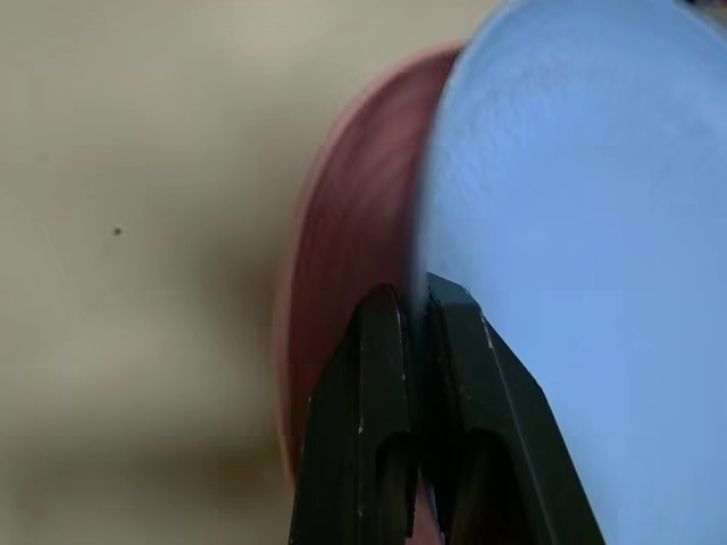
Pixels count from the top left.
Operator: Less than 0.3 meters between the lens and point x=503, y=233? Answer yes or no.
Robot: yes
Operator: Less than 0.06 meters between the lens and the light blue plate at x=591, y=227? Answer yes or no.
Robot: no
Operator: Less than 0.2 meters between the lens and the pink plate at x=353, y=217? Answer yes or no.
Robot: yes
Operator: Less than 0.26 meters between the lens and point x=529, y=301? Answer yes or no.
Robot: yes
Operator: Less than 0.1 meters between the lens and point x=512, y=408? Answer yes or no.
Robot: yes
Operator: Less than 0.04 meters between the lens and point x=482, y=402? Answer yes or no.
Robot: no
